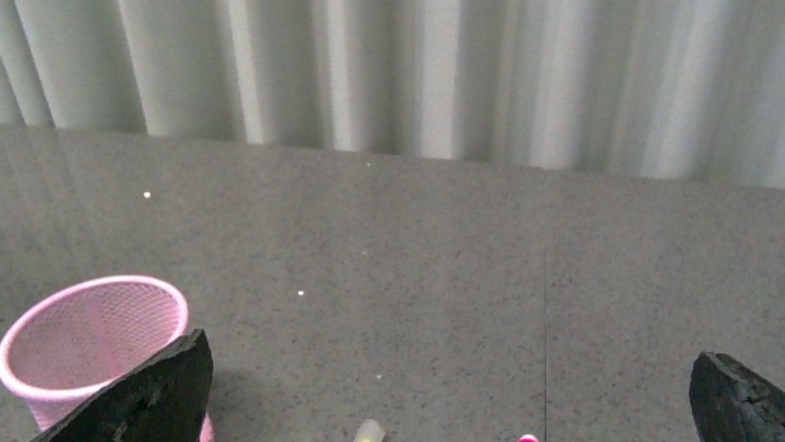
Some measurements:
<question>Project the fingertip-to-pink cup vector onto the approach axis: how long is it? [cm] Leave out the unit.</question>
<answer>18.5</answer>
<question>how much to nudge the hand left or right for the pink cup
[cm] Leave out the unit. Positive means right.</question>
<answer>-18.9</answer>
